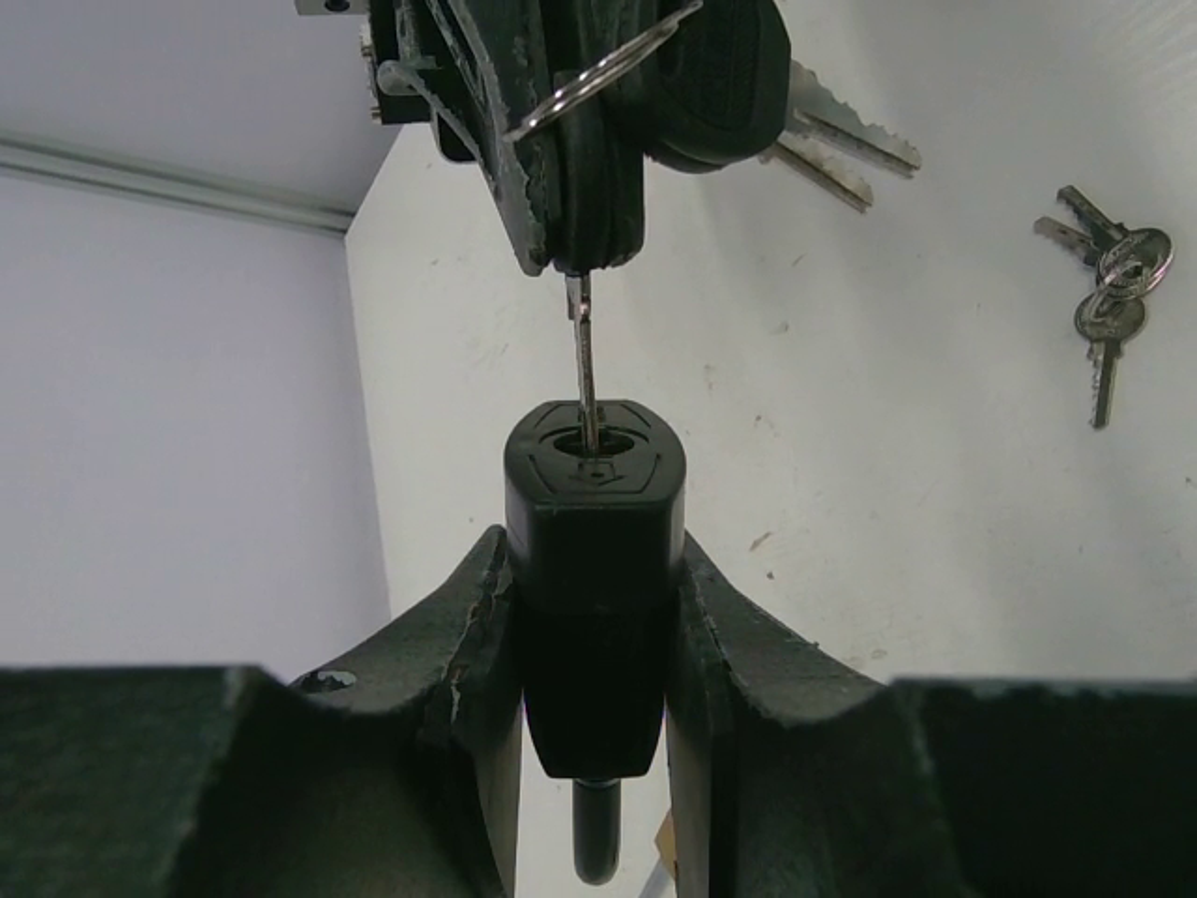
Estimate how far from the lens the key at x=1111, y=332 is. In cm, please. Approximately 22.7 cm.
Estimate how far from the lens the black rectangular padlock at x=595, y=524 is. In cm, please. Approximately 10.1 cm.
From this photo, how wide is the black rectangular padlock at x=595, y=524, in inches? 0.9 in wide.
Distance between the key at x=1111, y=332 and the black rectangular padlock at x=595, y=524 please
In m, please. They're about 0.209 m apart.
